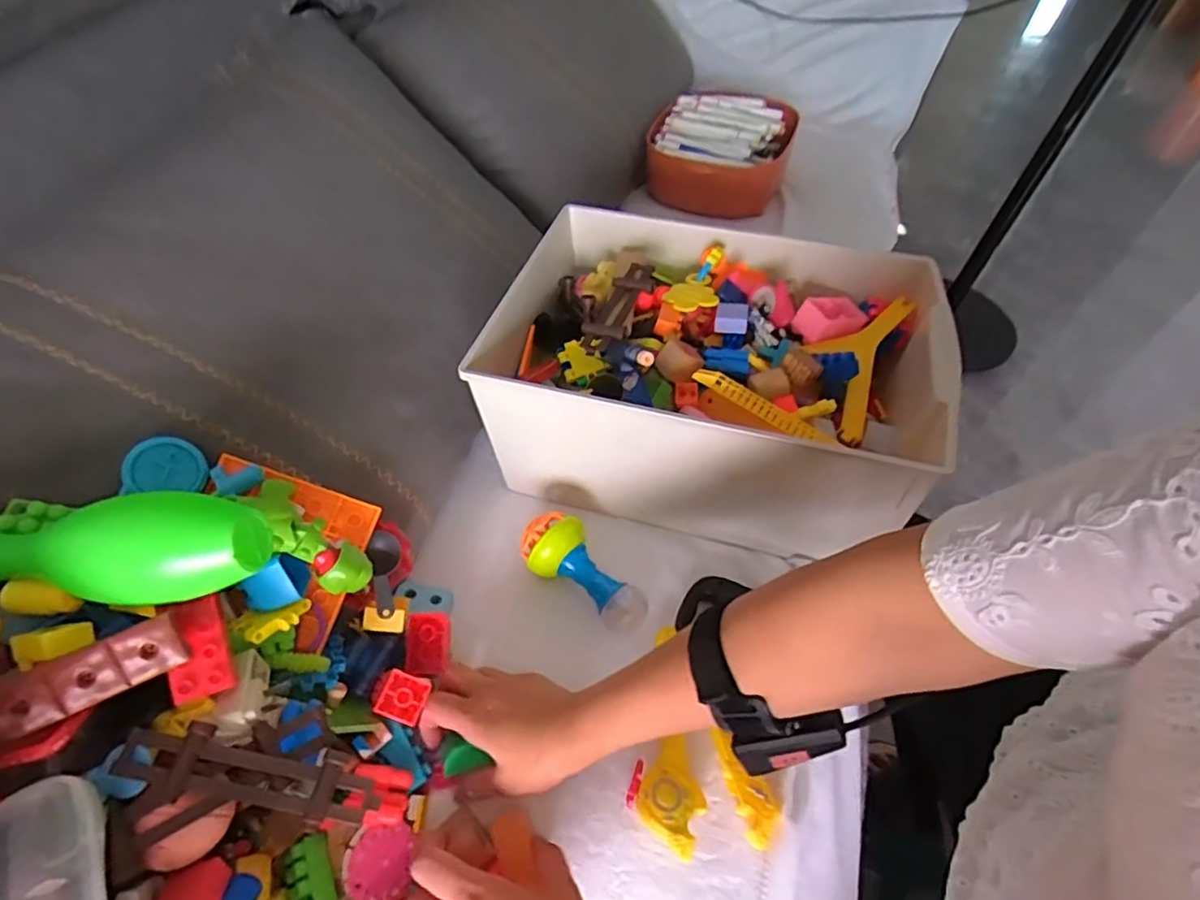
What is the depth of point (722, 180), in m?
1.003
